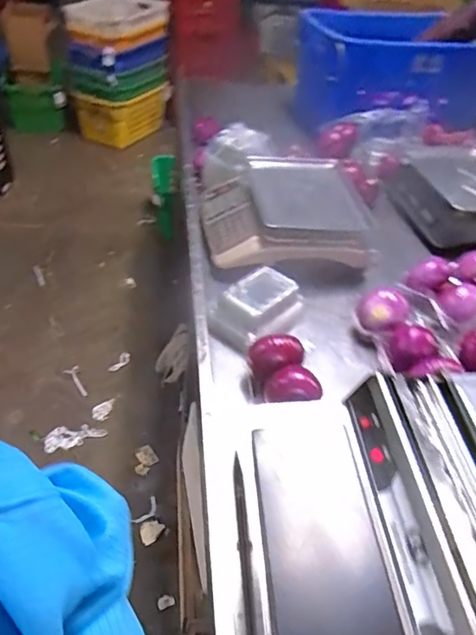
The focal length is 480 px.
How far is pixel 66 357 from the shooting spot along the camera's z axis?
188.0 centimetres

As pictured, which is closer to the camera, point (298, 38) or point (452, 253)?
point (452, 253)

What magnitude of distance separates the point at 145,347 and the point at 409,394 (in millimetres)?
1461

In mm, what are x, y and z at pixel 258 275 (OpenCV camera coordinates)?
(35, -72, 976)

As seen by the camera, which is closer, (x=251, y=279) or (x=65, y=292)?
(x=251, y=279)

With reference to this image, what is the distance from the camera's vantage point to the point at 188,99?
1.89 m

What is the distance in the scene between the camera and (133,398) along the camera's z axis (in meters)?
1.72

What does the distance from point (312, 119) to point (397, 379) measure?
1078mm

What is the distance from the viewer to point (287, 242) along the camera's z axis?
103.8 cm

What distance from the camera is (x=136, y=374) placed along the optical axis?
5.972ft

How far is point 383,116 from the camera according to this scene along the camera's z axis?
5.066 feet

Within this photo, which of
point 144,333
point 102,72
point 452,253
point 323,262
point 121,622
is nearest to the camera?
point 121,622

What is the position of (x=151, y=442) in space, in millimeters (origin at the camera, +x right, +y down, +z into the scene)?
(-300, 437, 1580)

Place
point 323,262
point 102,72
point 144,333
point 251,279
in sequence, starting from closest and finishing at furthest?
1. point 251,279
2. point 323,262
3. point 144,333
4. point 102,72

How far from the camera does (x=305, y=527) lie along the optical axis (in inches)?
21.88

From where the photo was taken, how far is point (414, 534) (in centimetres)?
52.1

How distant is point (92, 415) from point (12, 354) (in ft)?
1.57

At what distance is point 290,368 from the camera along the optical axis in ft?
2.47

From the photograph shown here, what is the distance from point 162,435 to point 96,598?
53.69 inches

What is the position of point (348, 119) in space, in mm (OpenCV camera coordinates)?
(300, -537, 1510)

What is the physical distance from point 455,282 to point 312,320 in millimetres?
292

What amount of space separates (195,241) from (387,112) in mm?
798

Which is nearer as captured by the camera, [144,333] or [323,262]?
[323,262]
